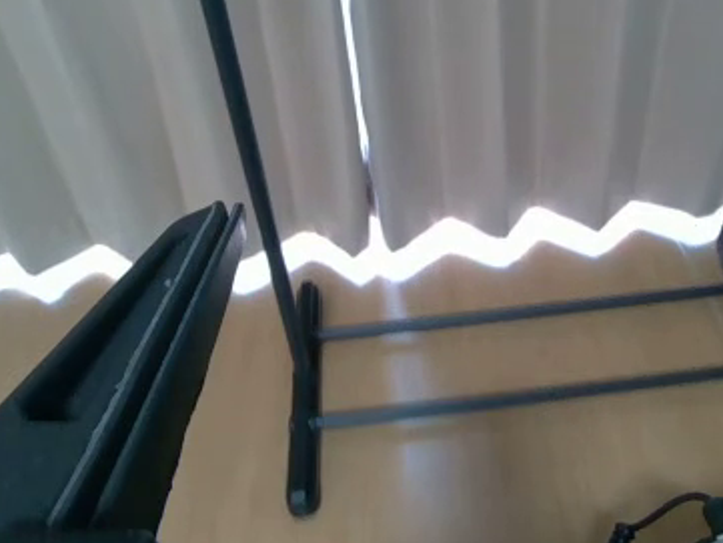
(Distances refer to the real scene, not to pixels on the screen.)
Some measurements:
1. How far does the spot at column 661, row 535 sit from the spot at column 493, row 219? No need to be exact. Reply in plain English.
Just about 22 inches.
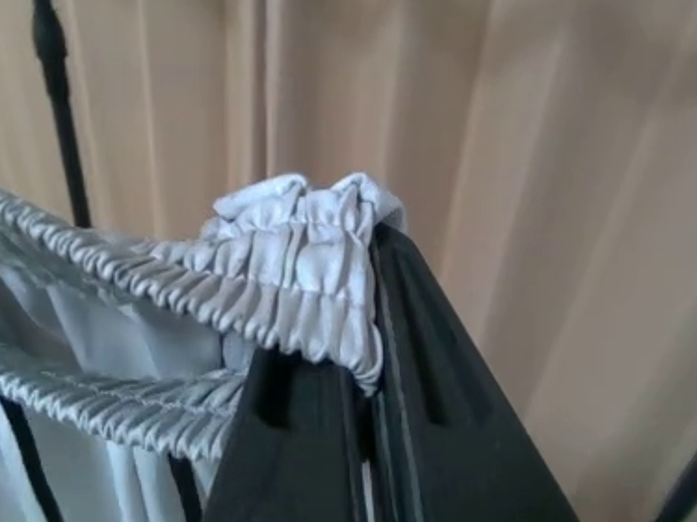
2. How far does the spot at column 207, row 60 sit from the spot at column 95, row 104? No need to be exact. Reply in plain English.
Just about 10 inches.
